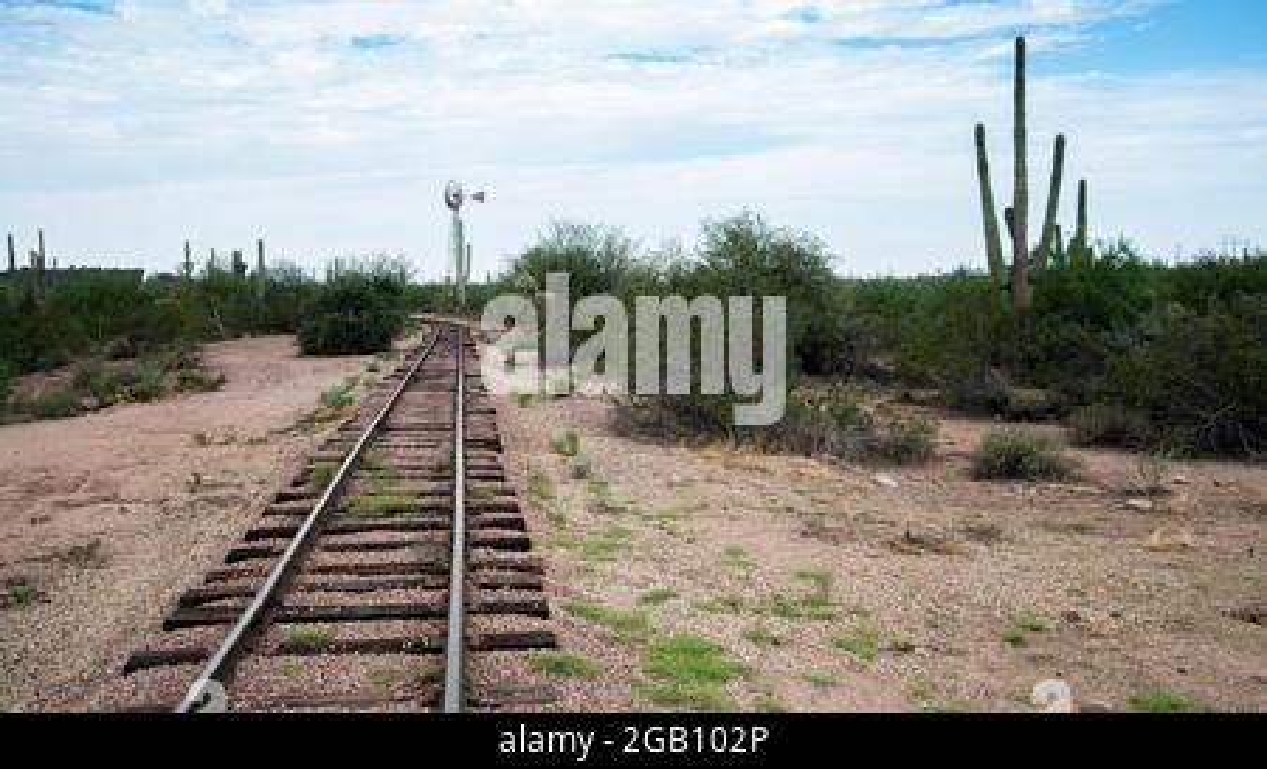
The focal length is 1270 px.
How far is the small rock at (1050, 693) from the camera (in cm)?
675.0
